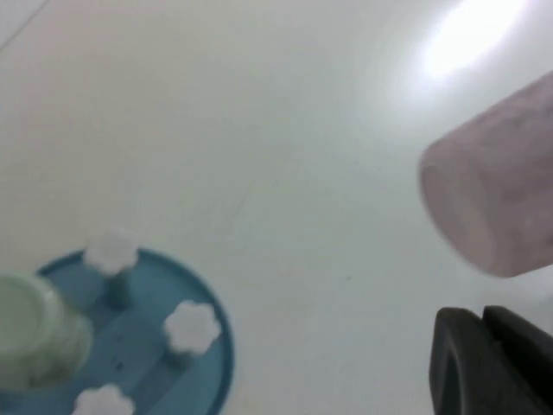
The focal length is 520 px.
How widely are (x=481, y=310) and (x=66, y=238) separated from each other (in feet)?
1.377

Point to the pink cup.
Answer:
(497, 185)

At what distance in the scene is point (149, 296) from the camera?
47.3cm

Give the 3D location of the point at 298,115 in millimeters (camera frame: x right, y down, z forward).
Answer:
(29, -114, 597)

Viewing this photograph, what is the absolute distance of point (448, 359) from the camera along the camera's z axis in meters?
0.099

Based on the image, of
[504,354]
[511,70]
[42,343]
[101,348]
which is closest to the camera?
[504,354]

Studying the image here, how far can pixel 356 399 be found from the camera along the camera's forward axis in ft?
1.558

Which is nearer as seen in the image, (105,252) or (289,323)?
(105,252)

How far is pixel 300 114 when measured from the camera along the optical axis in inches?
23.56

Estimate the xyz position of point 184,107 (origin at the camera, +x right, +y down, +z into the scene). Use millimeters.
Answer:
(-96, -116, 567)

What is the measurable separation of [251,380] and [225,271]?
4.06 inches

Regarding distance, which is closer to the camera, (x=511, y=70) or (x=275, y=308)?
(x=275, y=308)

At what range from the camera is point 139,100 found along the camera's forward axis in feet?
1.831

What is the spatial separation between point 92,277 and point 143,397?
0.374ft

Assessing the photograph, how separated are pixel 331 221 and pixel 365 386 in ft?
0.545

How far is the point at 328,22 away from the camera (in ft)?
2.196

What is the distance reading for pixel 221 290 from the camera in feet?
1.609

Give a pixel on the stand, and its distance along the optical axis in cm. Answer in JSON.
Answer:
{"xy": [139, 338], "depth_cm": 45.7}

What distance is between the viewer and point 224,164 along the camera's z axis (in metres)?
0.548
